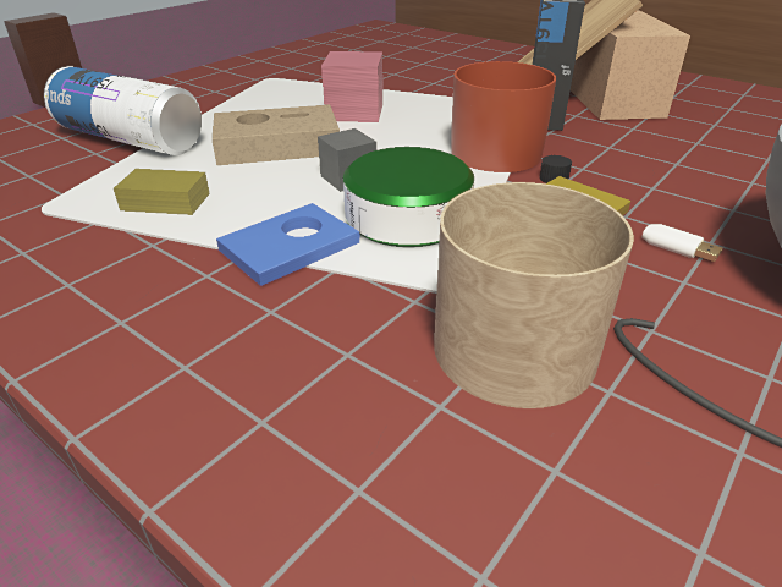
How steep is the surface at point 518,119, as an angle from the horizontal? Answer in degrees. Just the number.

89

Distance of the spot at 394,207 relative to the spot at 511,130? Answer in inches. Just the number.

6

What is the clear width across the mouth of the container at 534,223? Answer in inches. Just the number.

3

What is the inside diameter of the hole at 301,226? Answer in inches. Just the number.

1

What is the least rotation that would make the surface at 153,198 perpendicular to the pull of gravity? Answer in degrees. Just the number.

90

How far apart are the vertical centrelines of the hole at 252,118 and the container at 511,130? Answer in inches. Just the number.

8

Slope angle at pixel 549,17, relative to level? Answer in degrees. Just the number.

90

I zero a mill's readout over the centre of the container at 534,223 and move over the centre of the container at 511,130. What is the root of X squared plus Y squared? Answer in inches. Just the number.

10

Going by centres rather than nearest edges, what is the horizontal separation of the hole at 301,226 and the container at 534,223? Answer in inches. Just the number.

6

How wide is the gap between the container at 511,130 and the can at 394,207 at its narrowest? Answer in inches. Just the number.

2

